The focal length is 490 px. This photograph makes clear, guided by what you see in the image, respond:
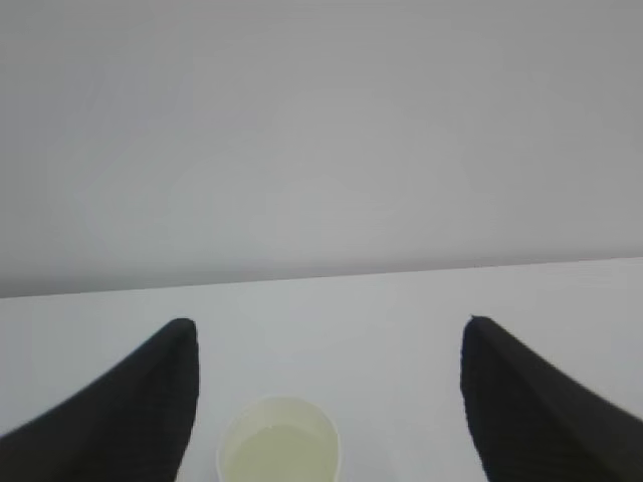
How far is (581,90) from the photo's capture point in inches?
18.41

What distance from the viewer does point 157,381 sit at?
0.311ft

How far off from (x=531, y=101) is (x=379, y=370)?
28.6 cm

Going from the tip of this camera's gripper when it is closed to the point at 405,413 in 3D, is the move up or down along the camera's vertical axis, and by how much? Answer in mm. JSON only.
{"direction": "down", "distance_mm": 116}

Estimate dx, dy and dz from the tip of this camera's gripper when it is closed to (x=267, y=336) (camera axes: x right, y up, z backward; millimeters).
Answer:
(-53, -74, -345)

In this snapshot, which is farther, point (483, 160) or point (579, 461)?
point (483, 160)

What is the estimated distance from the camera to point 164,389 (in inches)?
3.86

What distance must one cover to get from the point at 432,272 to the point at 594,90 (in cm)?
24.6

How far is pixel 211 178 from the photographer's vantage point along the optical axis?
48.0 cm

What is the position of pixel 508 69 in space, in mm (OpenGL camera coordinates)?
(168, 139, -447)

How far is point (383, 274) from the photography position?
567mm

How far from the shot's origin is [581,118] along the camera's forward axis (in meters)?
0.484

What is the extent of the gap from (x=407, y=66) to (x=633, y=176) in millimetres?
285

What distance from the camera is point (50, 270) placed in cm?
52.2

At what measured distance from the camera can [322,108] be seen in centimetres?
44.9

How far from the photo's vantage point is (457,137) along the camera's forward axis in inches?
18.96

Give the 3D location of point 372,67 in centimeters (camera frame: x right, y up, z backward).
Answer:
(4.4, 13.7, -43.2)

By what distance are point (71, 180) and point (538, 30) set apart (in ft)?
1.443

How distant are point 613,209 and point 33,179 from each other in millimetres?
598

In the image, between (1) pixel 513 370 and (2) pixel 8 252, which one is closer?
(1) pixel 513 370

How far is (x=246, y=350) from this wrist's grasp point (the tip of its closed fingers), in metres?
0.343

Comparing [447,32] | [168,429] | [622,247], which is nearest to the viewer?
[168,429]

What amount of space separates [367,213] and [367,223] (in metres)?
0.013

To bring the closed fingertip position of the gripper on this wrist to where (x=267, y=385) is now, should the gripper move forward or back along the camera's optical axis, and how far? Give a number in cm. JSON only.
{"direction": "forward", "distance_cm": 29.0}

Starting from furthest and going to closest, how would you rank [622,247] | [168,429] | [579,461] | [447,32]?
[622,247] > [447,32] > [168,429] > [579,461]

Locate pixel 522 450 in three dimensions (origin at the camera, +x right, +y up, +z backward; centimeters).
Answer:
(3.6, -4.0, -8.8)

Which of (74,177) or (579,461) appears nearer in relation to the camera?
(579,461)
